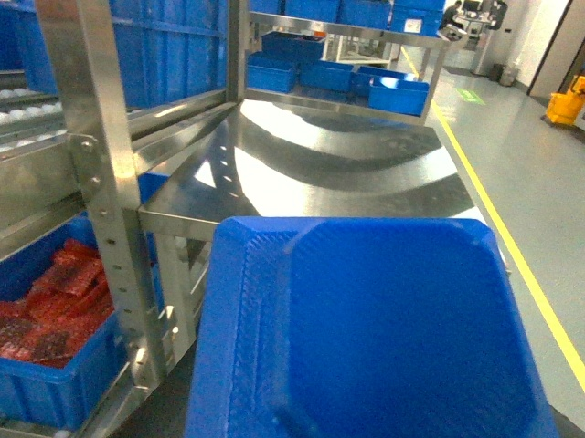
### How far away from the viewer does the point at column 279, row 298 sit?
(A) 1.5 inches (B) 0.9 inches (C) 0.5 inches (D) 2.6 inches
D

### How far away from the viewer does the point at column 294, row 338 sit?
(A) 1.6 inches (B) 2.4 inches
B

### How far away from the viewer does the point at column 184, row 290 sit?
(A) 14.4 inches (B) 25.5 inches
B

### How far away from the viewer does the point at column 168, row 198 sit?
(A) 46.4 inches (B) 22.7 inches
B

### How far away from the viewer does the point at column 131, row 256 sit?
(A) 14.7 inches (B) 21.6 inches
B

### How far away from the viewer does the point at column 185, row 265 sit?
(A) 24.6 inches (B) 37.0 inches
A

